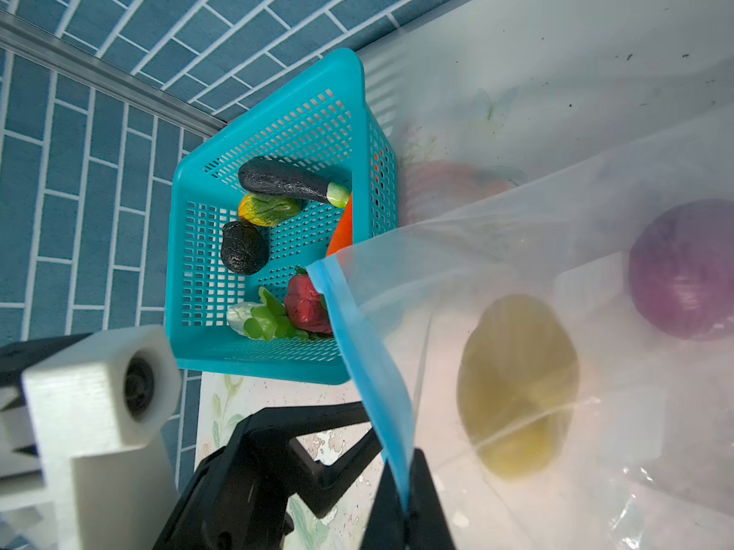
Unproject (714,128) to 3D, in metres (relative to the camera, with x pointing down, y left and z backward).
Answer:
(-0.094, -0.235, -0.188)

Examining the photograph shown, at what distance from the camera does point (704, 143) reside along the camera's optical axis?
190mm

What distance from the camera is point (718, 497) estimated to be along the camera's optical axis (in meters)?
0.159

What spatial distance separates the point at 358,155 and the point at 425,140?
113 millimetres

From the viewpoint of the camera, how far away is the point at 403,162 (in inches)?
13.94

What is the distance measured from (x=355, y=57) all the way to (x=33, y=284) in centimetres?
54.2

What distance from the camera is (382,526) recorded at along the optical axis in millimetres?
64

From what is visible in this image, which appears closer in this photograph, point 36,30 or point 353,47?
point 353,47

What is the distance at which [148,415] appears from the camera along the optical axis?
87 mm

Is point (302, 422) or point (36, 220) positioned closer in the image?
point (302, 422)

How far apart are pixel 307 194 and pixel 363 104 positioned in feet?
0.458

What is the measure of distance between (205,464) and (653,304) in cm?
26.8

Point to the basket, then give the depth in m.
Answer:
[287,129], 0.369 m

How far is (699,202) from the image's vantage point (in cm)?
18.3

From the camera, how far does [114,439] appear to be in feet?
0.253

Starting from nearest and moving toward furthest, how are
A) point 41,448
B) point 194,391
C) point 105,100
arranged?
point 41,448 → point 105,100 → point 194,391

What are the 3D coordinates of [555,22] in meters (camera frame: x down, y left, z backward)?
(-0.207, -0.166, -0.263)

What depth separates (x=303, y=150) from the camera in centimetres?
39.6
